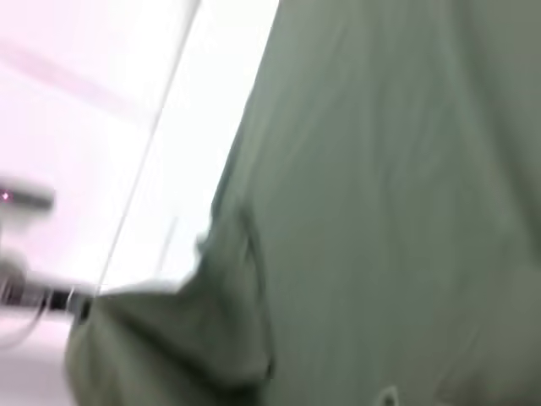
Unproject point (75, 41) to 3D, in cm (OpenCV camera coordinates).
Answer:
(-31.3, -25.5, 80.8)

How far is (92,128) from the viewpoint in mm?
839

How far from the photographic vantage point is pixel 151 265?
28.46 inches

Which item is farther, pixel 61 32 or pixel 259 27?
pixel 61 32

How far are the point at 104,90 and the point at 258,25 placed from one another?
1.027 ft

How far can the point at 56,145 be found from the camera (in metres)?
0.813

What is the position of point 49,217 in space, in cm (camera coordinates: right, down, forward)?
(-35.8, 2.2, 81.8)

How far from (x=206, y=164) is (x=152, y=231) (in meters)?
0.153

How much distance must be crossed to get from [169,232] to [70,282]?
254 mm

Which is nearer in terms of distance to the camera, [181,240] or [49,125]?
[181,240]

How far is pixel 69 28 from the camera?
80.1 centimetres

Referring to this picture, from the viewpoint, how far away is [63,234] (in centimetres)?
83.2

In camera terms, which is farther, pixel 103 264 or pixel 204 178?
pixel 103 264

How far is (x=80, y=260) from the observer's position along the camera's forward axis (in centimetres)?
85.1

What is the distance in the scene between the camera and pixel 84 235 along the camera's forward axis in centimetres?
84.9

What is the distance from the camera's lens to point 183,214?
693mm

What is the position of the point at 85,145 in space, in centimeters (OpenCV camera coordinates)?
(-30.8, -9.4, 83.7)

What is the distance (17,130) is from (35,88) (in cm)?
7.0

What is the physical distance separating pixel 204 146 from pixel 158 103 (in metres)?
0.244

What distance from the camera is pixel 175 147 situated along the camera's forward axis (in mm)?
787

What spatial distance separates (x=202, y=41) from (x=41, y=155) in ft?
1.011
